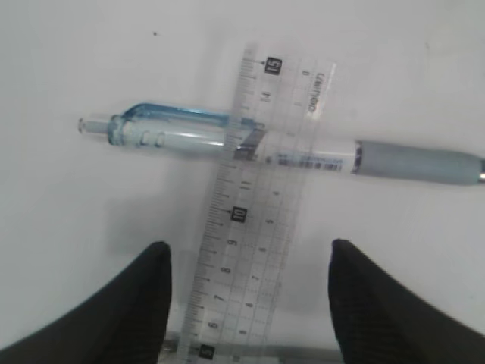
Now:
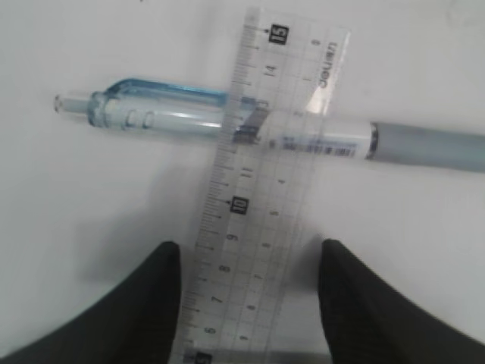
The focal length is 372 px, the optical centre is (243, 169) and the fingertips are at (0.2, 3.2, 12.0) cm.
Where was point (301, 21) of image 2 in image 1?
[293, 55]
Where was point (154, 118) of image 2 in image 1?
[165, 138]
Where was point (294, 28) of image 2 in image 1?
[287, 60]
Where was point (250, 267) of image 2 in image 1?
[248, 269]
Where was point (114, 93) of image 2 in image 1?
[130, 116]
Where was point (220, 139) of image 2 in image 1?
[223, 156]
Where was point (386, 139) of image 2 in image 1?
[370, 156]
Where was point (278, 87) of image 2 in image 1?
[273, 111]
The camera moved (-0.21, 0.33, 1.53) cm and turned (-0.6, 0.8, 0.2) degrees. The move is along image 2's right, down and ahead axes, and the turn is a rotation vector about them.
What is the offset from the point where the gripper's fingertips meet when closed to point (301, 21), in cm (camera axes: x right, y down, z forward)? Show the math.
Same point in image 1: (293, 55)
Lens distortion: small
Without the rotation = (293, 55) rotated by (0.6, -0.8, -0.2) degrees = (287, 51)
Parallax in y = 51 - 21 = 30 px
Pixels from centre = 51 - 169 = -118 px
Depth = (focal length * move down - pixels from centre * move ahead) / parallax = (372 * 0.33 - (-118) * 1.53) / 30 = (122.76 - (-180.54)) / 30 = 303.3 / 30 = 10.1 cm
Right of the camera = (x - centre x) * depth / focal length = (301 - 243) * 10.1 / 372 = 1.6 cm
Down from the camera = (y - centre y) * depth / focal length = (21 - 169) * 10.1 / 372 = -4.0 cm
From the fingertips = (right, down, depth) - fingertips = (1.6, -4.0, 10.1) - (0.2, 3.2, 12.0) = (1.4, -7.2, -1.9) cm
Between the fingers? no
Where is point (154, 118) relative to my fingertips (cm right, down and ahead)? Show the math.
Same point in image 1: (165, 138)
Lens distortion: small
Without the rotation = (165, 138) rotated by (0.6, -0.8, -0.2) degrees = (159, 134)
Parallax in y = 134 - 118 = 16 px
Pixels from centre = 134 - 169 = -35 px
Depth = (focal length * move down - pixels from centre * move ahead) / parallax = (372 * 0.33 - (-35) * 1.53) / 16 = (122.76 - (-53.55)) / 16 = 176.31 / 16 = 11.0 cm
Right of the camera = (x - centre x) * depth / focal length = (154 - 243) * 11.0 / 372 = -2.6 cm
Down from the camera = (y - centre y) * depth / focal length = (118 - 169) * 11.0 / 372 = -1.5 cm
From the fingertips = (right, down, depth) - fingertips = (-2.6, -1.5, 11.0) - (0.2, 3.2, 12.0) = (-2.8, -4.7, -1.0) cm
Between the fingers? no
